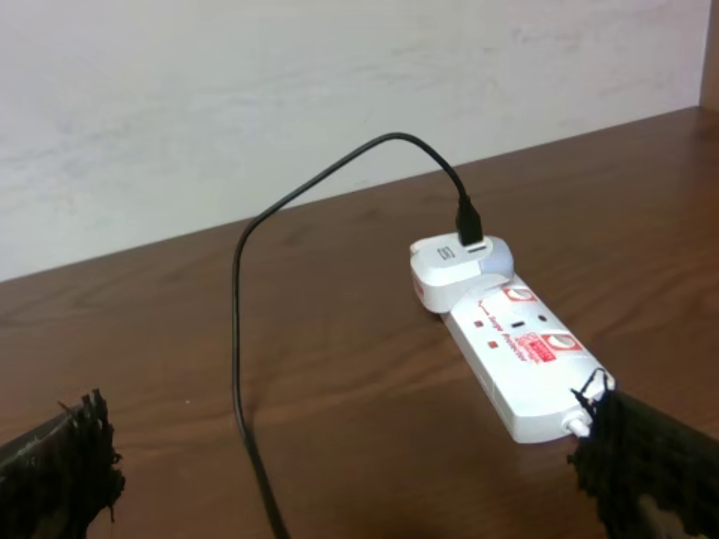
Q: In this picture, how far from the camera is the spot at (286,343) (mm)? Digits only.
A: 394
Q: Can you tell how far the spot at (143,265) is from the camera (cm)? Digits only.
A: 56.1
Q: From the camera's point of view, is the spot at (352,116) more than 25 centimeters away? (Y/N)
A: Y
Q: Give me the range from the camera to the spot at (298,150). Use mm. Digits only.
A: 592
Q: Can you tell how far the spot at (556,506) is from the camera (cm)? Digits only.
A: 24.7
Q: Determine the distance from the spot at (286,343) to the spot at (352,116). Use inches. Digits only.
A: 12.4
